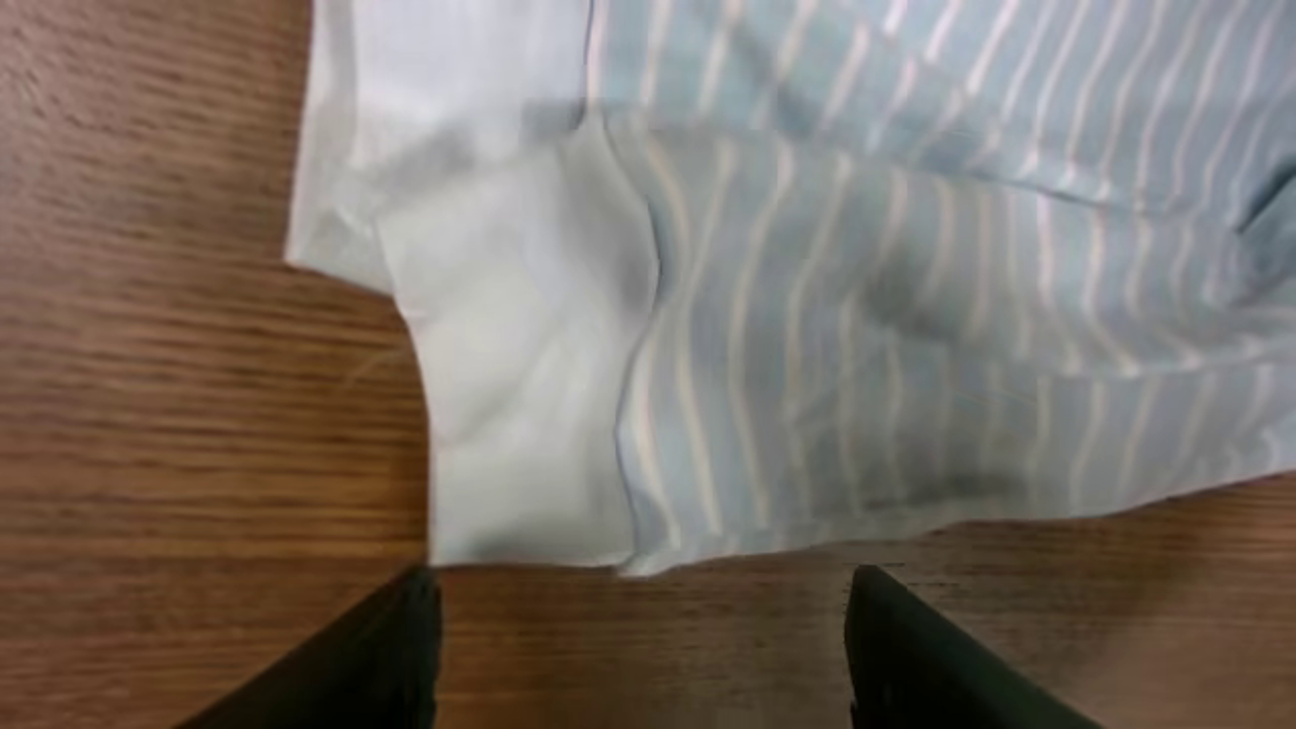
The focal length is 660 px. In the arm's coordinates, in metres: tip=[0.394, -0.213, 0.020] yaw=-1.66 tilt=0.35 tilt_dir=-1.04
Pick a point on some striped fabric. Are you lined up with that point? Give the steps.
Striped fabric: at (964, 185)
Spot straight below the gripper: (597, 505)
Offset right in the image ≈ 0.078 m
Offset up in the image ≈ 0.059 m
Image right, in the arm's axes = (cos(yaw), sin(yaw)) = (cos(-1.66), sin(-1.66)) = (-0.089, -0.996)
Image up, in the arm's axes = (-sin(yaw), cos(yaw)) = (0.996, -0.089)
Move = offset right · image right + offset up · image up = 0.078 · (-0.089, -0.996) + 0.059 · (0.996, -0.089) = (0.052, -0.083) m
Goal = tip + move = (0.394, -0.213) + (0.052, -0.083) = (0.446, -0.296) m
Distance to move = √(0.052² + (-0.083)²) = 0.098 m
Lined up (within 0.02 m)? 0.098 ≥ 0.02, so no
